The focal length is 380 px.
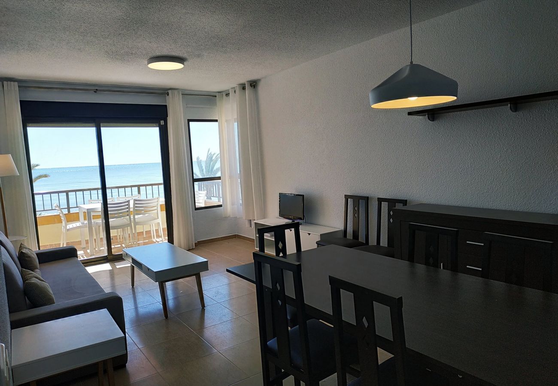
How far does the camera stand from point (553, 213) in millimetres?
2807

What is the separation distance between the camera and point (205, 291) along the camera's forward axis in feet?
13.9

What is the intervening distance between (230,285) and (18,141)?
3240 mm

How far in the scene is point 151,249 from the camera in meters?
4.38

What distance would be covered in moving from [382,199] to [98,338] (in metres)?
2.84

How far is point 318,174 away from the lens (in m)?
4.91

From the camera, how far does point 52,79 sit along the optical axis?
4953mm

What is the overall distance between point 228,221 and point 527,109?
196 inches

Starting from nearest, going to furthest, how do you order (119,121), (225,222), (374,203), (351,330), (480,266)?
1. (351,330)
2. (480,266)
3. (374,203)
4. (119,121)
5. (225,222)

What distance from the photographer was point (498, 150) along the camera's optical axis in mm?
3066

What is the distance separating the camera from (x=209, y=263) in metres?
5.32

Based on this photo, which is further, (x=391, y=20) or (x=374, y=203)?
(x=374, y=203)

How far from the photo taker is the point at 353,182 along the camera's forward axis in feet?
14.4

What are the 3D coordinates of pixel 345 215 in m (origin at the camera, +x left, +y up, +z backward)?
(-0.76, -0.26, -4.37)

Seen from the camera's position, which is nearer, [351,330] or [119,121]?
[351,330]

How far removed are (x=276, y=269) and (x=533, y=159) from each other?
231cm

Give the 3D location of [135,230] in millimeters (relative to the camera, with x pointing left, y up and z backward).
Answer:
(2235, -578, -5945)

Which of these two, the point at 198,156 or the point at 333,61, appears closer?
the point at 333,61

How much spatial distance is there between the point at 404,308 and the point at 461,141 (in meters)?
2.15

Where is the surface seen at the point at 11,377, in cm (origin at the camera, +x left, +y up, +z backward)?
(127, -87, -181)

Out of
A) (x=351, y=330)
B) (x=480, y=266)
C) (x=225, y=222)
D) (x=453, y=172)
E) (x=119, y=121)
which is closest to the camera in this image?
(x=351, y=330)

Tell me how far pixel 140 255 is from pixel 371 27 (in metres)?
3.29

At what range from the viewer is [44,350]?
79.5 inches
